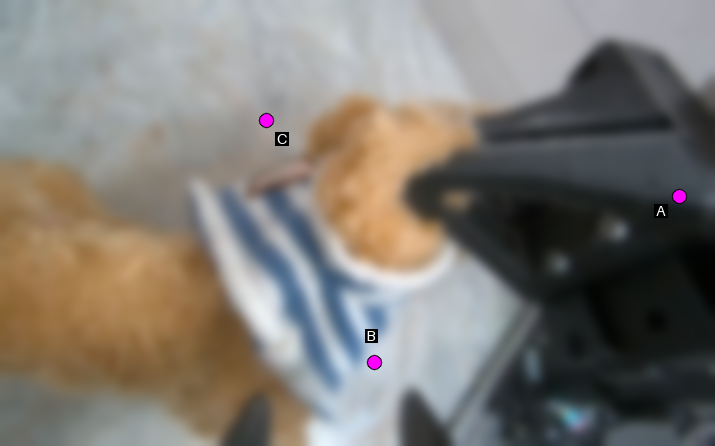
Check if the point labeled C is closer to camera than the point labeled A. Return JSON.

{"result": false}

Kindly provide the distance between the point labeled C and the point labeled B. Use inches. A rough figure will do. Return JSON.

{"result_in": 9}

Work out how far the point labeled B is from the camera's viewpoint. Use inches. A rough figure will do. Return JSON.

{"result_in": 12}

